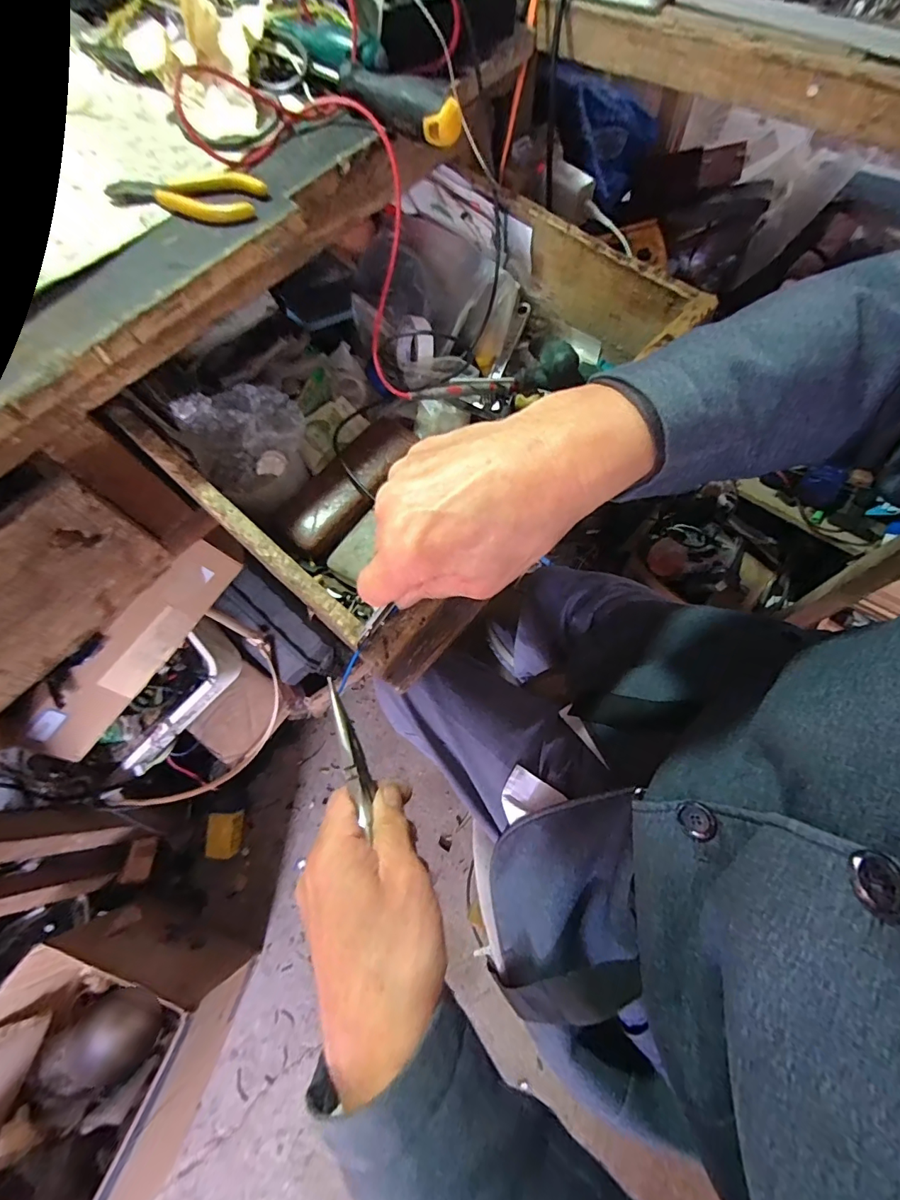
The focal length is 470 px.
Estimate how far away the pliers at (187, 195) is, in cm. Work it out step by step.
Edges: (110, 202), (267, 185)
Actual size parallel to the image plane ≈ 10.4 cm
Size in pixels = √((267 - 110)² + (202 - 185)²) = 158 px
Depth = focal length × actual size / size in pixels = 470 × 10.4 / 158 = 30.9 cm
